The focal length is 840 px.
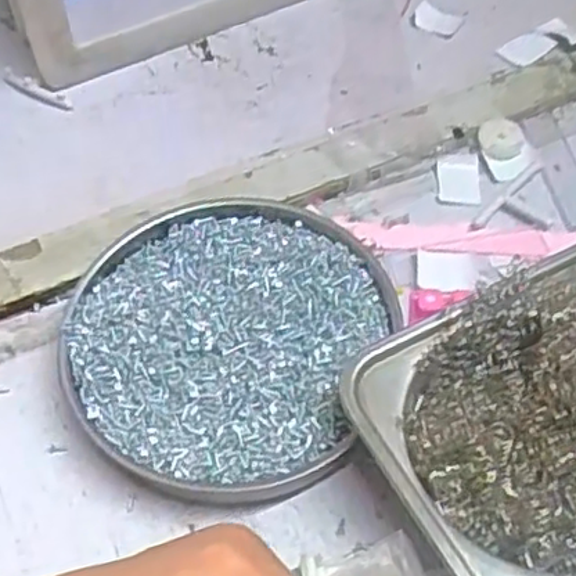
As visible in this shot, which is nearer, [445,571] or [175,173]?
[445,571]

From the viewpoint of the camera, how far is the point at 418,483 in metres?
0.286

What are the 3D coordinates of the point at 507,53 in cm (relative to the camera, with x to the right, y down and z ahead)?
(12.2, -13.0, 46.3)

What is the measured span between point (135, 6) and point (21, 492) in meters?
0.272

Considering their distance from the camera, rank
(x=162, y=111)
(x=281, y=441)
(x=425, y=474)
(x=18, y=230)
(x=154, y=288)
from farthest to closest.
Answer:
1. (x=162, y=111)
2. (x=18, y=230)
3. (x=154, y=288)
4. (x=281, y=441)
5. (x=425, y=474)

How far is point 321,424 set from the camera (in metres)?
0.317

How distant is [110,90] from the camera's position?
45.2 cm

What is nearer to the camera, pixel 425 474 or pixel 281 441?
pixel 425 474

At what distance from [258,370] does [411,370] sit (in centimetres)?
6.3

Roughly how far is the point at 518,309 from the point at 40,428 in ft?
0.646

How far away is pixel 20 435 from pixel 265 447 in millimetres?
105

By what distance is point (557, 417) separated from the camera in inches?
11.42

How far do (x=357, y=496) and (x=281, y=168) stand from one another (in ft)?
0.560

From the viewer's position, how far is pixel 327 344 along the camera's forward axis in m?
0.338

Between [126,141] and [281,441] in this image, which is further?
[126,141]

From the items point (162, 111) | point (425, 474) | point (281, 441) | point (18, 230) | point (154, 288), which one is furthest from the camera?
point (162, 111)

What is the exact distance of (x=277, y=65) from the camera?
0.463 meters

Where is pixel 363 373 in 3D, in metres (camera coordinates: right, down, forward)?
(0.028, 0.031, 0.307)

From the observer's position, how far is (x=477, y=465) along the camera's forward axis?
0.286 meters

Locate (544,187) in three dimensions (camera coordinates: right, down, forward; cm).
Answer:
(12.6, -4.9, 41.0)

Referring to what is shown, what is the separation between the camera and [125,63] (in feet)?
1.509

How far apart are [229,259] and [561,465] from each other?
0.160 meters

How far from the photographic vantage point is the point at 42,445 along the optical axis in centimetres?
33.9
